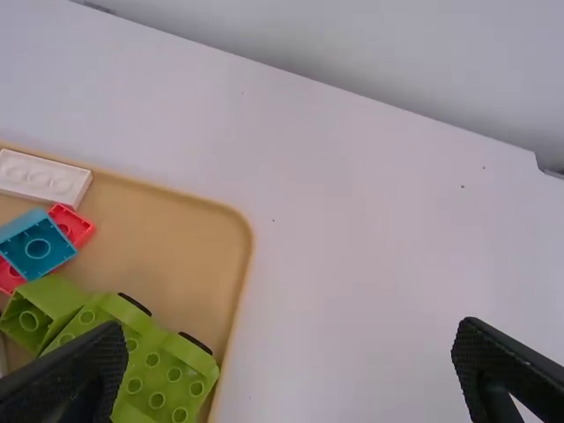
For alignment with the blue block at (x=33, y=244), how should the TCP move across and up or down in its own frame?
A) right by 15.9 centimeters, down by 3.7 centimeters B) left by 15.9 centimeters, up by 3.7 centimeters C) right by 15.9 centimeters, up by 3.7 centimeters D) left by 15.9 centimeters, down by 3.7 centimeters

D

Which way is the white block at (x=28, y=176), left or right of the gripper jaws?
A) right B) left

B

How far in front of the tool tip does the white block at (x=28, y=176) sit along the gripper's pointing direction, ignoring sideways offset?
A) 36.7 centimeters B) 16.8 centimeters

B

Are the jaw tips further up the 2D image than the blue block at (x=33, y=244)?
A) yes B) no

B

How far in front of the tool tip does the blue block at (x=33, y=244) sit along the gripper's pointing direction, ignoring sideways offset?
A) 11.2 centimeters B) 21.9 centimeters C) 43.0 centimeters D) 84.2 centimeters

A

